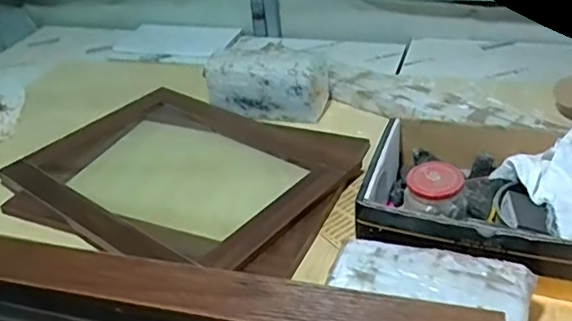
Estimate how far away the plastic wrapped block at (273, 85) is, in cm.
106.9
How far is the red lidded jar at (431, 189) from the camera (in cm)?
69.3
